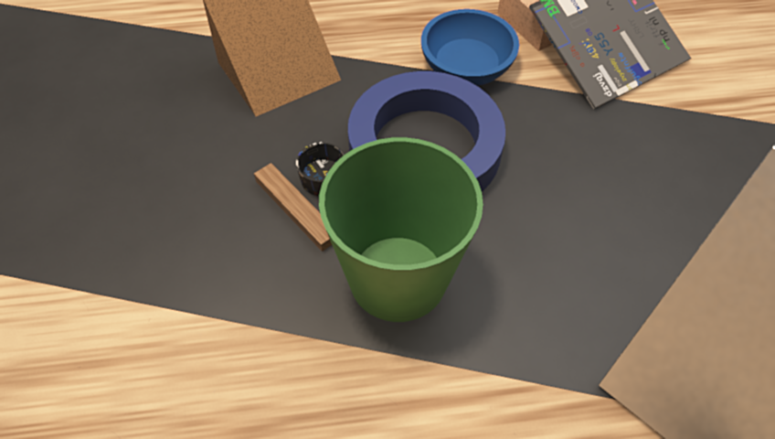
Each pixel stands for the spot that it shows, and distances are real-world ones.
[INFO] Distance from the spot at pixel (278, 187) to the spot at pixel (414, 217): 0.102 meters
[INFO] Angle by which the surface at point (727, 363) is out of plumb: 24°
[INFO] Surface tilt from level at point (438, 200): 81°
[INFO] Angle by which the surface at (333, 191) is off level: 81°
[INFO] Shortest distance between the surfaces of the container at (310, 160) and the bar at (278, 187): 0.007 meters
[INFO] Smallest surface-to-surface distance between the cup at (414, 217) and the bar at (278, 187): 0.016 meters
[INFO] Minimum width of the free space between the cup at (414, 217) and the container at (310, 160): 0.045 meters
